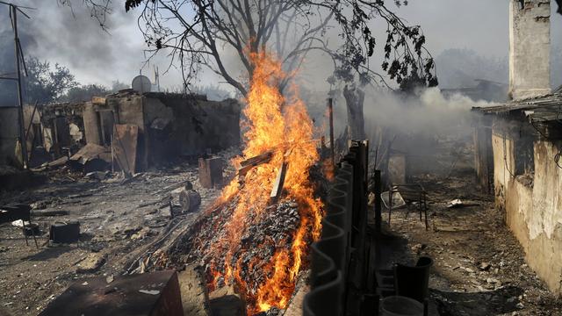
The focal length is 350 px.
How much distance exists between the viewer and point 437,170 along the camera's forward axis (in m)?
17.7

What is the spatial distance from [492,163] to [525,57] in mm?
4871

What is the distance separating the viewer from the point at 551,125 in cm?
600

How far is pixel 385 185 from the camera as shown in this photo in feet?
47.1

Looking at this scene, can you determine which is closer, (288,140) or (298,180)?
(298,180)

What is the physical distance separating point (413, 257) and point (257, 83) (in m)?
7.28

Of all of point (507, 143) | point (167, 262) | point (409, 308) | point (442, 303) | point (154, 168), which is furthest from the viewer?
point (154, 168)

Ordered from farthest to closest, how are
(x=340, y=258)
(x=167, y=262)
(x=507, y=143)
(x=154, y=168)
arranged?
(x=154, y=168)
(x=507, y=143)
(x=167, y=262)
(x=340, y=258)

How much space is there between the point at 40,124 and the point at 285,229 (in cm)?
2390

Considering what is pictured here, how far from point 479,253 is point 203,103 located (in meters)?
17.6

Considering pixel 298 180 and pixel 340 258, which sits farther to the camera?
pixel 298 180

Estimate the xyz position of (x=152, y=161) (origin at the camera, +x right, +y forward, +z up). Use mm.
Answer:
(-6868, 18656, -164)

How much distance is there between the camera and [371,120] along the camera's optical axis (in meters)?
18.5

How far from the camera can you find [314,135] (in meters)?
24.9

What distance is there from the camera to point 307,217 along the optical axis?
289 inches

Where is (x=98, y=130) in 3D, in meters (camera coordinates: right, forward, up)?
(-10.50, 20.14, 1.59)

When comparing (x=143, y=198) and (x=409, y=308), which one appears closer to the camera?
(x=409, y=308)

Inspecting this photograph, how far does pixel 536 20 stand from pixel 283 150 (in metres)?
8.00

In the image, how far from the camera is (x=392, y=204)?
12172 mm

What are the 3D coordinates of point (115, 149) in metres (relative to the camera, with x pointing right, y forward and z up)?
(-8.69, 18.34, 0.44)

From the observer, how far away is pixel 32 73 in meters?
41.1

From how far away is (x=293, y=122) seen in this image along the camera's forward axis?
462 inches

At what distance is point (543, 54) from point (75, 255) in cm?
1360
